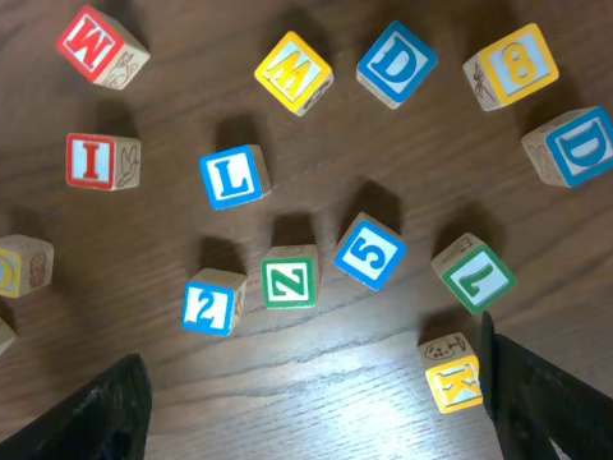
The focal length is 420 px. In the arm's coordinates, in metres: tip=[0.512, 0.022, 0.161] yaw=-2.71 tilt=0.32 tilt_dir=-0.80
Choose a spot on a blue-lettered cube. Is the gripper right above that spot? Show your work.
Blue-lettered cube: pixel (372, 249)
Where the gripper would land: (331, 259)
Error right in the picture ≈ 0.023 m
Error up in the picture ≈ 0.006 m
Picture right, in the arm's axes = (cos(yaw), sin(yaw)) = (cos(-2.71), sin(-2.71)) = (-0.908, -0.418)
Picture up, in the arm's axes = (-sin(yaw), cos(yaw)) = (0.418, -0.908)
Move = error right × picture right + error up × picture up = 0.023 × (-0.908, -0.418) + 0.006 × (0.418, -0.908) = (-0.018, -0.015) m
New position = tip + move = (0.512, 0.022) + (-0.018, -0.015) = (0.494, 0.007) m
Distance to move = √((-0.018)² + (-0.015)²) = 0.023 m
Lined up (within 0.02 m)? 0.023 ≥ 0.02, so no
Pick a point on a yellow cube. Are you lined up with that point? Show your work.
Yellow cube: pixel (295, 74)
Where the gripper would land: (331, 259)
Error right in the picture ≈ -0.019 m
Error up in the picture ≈ 0.098 m
Picture right, in the arm's axes = (cos(yaw), sin(yaw)) = (cos(-2.71), sin(-2.71)) = (-0.908, -0.418)
Picture up, in the arm's axes = (-sin(yaw), cos(yaw)) = (0.418, -0.908)
Move = error right × picture right + error up × picture up = -0.019 × (-0.908, -0.418) + 0.098 × (0.418, -0.908) = (0.058, -0.081) m
New position = tip + move = (0.512, 0.022) + (0.058, -0.081) = (0.570, -0.059) m
Distance to move = √(0.058² + (-0.081)²) = 0.100 m
Lined up (within 0.02 m)? 0.100 ≥ 0.02, so no
